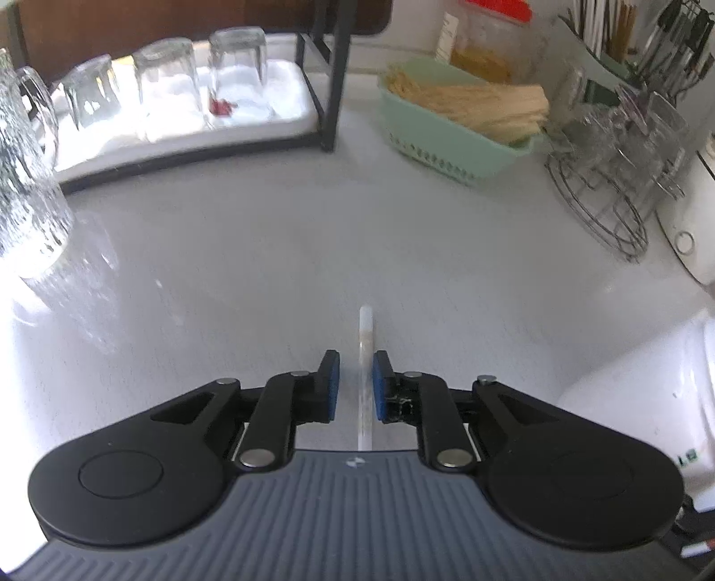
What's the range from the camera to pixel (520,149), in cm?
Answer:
Roughly 23.3 cm from the viewpoint.
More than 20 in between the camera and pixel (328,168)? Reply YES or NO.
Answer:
NO
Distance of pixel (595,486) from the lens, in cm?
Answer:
4.1 cm or so.
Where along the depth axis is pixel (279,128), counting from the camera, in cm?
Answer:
Close to 24.5 cm.
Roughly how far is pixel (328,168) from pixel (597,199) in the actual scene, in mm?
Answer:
Roughly 320 mm.
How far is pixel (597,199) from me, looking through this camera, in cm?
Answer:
It's 32.2 cm away.
